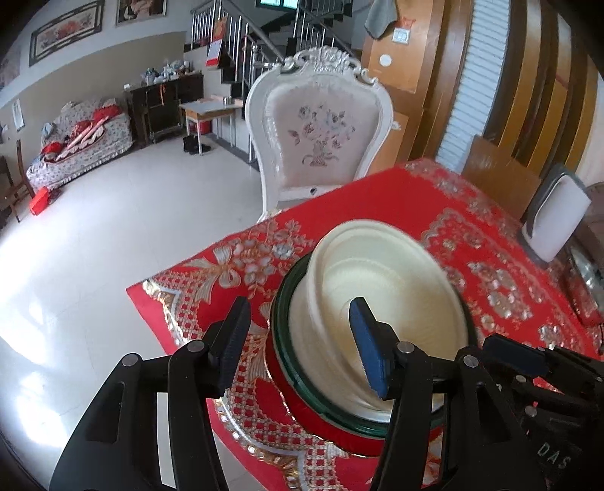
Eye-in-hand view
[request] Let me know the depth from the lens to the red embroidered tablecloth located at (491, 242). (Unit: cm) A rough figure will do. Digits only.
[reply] 37
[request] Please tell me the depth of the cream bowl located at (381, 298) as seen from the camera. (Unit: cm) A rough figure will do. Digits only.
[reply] 19
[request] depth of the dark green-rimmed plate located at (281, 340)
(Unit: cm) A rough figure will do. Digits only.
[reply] 14
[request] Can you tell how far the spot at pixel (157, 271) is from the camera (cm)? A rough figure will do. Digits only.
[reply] 110
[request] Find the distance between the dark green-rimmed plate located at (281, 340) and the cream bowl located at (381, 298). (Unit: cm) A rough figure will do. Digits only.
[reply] 10
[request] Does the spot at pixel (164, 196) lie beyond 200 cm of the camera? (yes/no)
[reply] no
